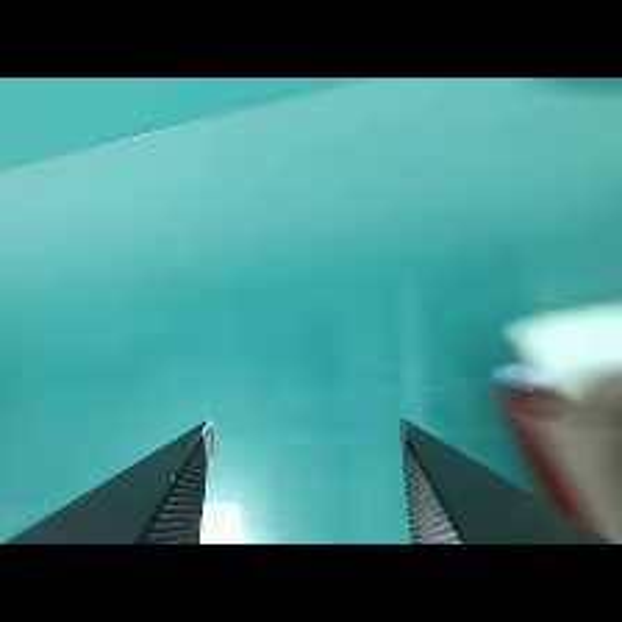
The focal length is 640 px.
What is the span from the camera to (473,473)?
0.134 metres

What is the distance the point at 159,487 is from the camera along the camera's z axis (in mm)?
127

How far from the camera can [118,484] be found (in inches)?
5.01

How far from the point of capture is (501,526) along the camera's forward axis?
0.111 m

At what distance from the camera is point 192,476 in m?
0.148

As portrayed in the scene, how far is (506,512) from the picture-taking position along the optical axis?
0.115 meters

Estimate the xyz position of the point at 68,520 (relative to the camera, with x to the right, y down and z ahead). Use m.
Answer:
(-0.035, 0.030, 0.110)

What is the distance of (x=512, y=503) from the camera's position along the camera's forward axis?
0.389 feet

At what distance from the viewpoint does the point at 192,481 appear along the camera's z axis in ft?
0.489

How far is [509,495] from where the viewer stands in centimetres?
12.2

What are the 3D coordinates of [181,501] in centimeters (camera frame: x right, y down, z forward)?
(-2.0, 3.5, 14.1)
